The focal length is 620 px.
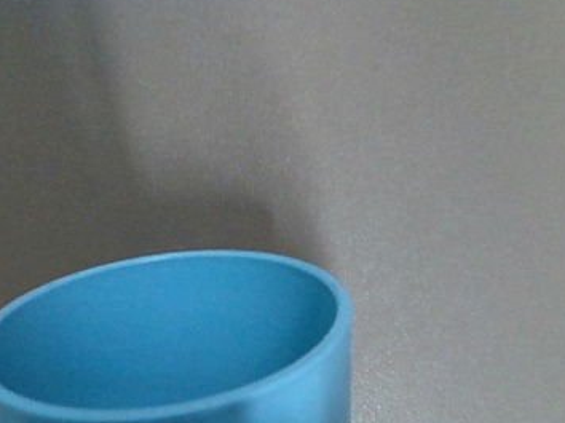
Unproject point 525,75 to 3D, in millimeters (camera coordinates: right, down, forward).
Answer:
(65, -36, 175)

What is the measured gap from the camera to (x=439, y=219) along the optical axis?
17.5 centimetres

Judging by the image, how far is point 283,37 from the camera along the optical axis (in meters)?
0.165

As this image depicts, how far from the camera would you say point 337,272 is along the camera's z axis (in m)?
0.173

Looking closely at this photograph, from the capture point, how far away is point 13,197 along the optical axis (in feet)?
0.521

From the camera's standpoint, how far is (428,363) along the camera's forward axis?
181 millimetres

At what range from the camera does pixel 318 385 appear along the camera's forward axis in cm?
10.5

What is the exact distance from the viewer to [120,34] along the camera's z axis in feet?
0.523

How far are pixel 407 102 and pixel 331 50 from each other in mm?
25

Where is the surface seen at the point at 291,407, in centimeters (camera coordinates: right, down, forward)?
(0.1, 3.2, 9.9)

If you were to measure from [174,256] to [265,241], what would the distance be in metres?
0.028

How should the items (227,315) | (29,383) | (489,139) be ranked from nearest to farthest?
(29,383), (227,315), (489,139)

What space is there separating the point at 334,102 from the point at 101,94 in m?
0.061

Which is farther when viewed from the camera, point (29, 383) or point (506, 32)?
point (506, 32)

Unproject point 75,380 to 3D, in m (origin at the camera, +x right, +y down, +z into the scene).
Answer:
(-0.050, 0.041, 0.143)

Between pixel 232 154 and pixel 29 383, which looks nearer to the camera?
pixel 29 383

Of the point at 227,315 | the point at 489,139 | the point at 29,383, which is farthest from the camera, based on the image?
the point at 489,139

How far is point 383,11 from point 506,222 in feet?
0.219

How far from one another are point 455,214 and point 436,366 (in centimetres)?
4.5

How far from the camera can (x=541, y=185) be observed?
0.585 ft

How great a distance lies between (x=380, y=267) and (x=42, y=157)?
0.316ft

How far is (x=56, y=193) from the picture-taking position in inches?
6.31
